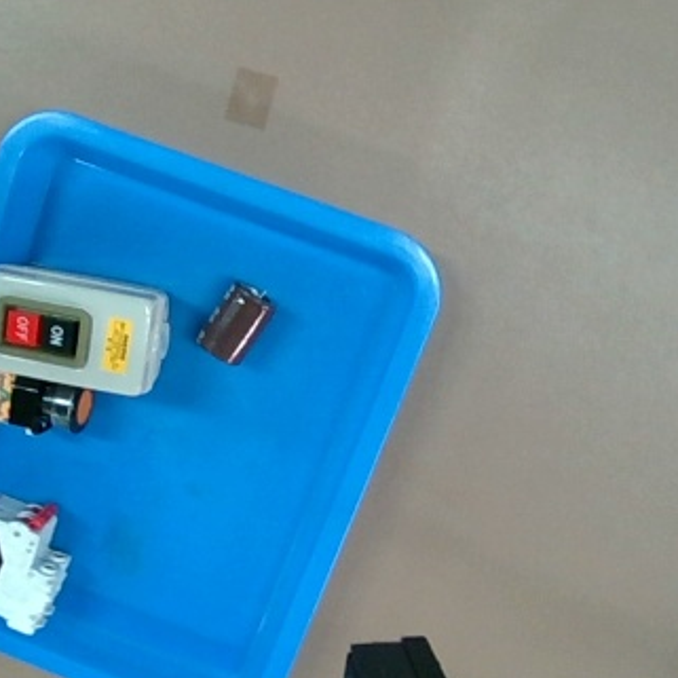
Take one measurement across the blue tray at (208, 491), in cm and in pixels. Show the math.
Actual span ≈ 32.9 cm
Edge pixels: (53, 671), (238, 176)
Span in the image = √((238 − 53)² + (671 − 176)²) = 528 px
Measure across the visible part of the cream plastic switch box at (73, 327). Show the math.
Actual span ≈ 6.0 cm
Edge pixels: (64, 383), (82, 276)
Span in the image = √((82 − 64)² + (383 − 276)²) = 109 px
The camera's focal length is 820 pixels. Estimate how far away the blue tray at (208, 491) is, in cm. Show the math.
Depth = focal length × actual span / span in the image = 820 × 32.9 / 528 = 51.1 cm
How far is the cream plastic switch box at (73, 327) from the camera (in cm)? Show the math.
Depth = focal length × actual span / span in the image = 820 × 6.0 / 109 = 45.1 cm
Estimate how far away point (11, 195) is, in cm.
46.7
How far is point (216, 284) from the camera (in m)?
0.488
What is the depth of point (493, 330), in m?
0.470
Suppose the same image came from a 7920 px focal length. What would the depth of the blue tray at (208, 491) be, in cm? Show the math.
Depth = focal length × actual span / span in the image = 7920 × 32.9 / 528 = 493.5 cm
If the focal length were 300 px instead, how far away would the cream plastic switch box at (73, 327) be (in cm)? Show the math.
Depth = focal length × actual span / span in the image = 300 × 6.0 / 109 = 16.5 cm
